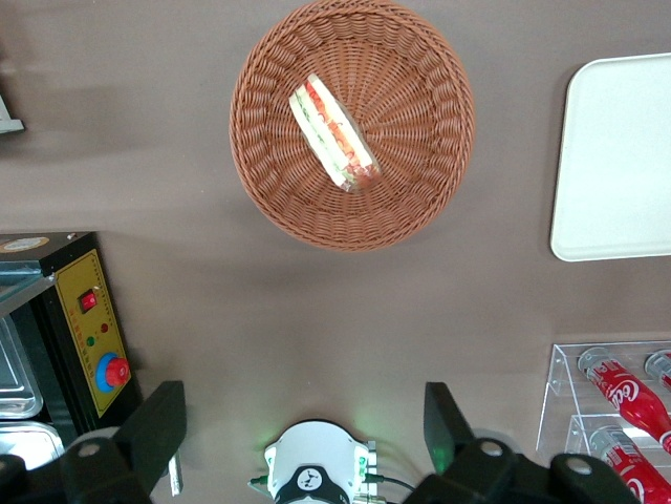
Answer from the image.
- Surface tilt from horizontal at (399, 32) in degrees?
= 66
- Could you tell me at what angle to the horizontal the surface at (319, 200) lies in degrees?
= 4
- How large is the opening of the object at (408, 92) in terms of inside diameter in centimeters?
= 27.4
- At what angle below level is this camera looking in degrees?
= 69
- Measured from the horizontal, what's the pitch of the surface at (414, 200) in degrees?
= 53
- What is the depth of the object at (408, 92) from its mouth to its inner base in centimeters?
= 4.5
